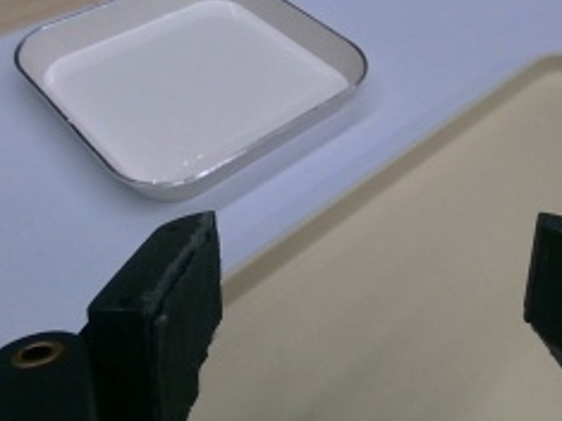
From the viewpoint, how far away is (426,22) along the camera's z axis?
1.162 feet

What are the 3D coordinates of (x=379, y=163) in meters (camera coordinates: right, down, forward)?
(0.052, -0.025, 0.272)

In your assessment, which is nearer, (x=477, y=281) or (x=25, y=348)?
(x=25, y=348)

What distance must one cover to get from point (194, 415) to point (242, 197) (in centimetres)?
10.8

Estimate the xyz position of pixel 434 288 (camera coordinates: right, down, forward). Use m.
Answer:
(0.067, 0.034, 0.221)

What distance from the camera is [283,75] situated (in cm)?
32.0

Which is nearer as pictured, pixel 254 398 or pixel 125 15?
pixel 254 398

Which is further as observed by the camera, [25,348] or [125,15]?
[125,15]

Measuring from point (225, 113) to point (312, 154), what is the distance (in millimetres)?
58

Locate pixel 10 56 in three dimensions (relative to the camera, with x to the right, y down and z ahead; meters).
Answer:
(-0.164, -0.094, 0.332)

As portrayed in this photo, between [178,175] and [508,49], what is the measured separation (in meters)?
0.231

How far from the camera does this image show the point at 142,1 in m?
0.344

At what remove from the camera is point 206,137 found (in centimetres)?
28.7

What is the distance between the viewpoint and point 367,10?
1.190 feet

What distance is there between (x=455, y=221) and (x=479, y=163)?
0.139 ft

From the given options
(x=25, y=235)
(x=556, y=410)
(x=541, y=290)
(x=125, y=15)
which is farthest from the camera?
(x=125, y=15)

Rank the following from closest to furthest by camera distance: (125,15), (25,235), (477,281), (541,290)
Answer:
(541,290) < (477,281) < (25,235) < (125,15)

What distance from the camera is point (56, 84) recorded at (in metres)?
0.315

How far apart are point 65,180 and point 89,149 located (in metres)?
0.020

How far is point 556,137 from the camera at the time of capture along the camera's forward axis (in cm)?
27.6

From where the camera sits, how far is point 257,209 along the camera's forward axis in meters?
0.256

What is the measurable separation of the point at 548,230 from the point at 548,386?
0.135m

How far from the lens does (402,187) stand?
254 millimetres
